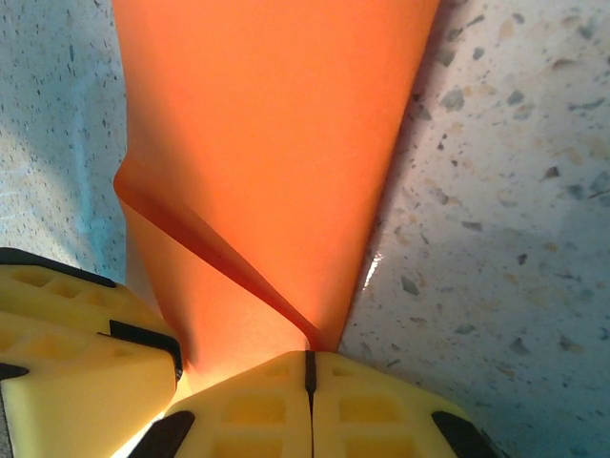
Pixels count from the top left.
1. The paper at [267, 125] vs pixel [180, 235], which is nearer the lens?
the paper at [267, 125]
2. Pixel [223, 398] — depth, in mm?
67 mm
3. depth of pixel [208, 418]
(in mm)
61 mm
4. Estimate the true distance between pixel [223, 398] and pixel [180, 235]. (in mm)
63 mm
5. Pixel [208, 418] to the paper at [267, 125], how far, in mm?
61 mm
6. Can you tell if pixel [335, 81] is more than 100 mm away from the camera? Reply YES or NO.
NO
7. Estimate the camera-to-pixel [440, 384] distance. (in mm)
75 mm
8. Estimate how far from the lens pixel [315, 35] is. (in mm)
72 mm
